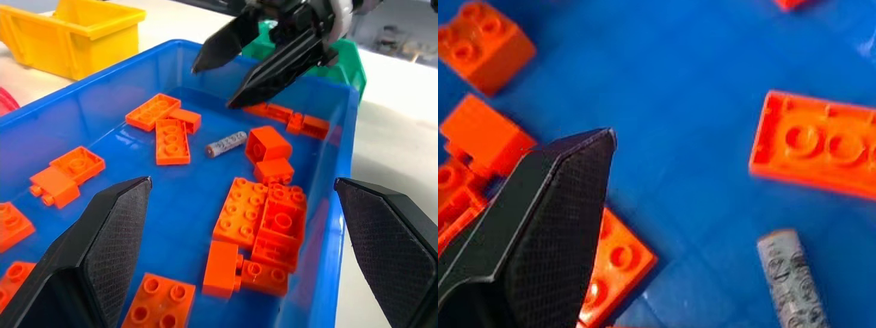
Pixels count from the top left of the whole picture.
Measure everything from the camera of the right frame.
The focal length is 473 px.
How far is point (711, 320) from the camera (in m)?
0.153
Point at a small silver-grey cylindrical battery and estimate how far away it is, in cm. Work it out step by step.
Position in the image: (802, 308)
Opposite edges: (778, 317), (821, 302)
Size in the image = √((821 - 778)² + (317 - 302)²) = 46 px
True size ≈ 1.4 cm
Distance = focal length × true size / size in the image = 473 × 1.4 / 46 = 14.4 cm
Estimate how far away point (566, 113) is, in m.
0.199
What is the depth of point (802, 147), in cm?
17.0
